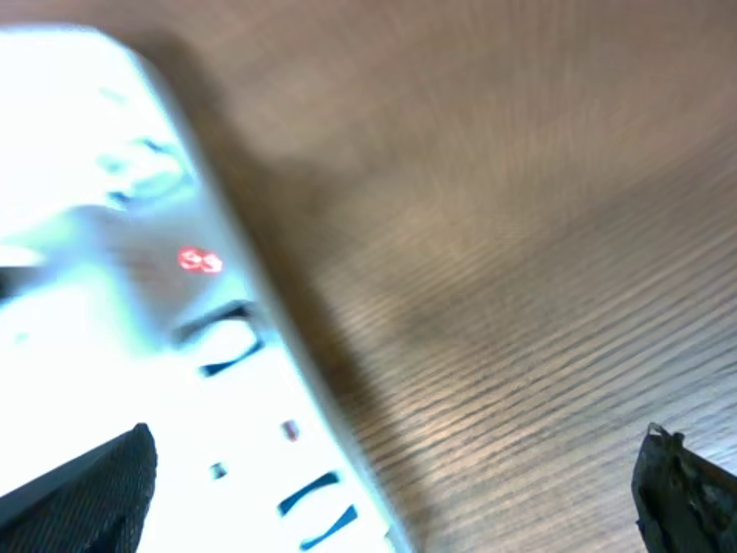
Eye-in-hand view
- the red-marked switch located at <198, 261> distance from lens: 143 millimetres
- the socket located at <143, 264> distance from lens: 126 millimetres
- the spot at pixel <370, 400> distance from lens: 158 millimetres
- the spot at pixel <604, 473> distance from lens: 148 millimetres
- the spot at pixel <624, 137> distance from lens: 146 millimetres
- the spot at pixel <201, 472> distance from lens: 140 millimetres
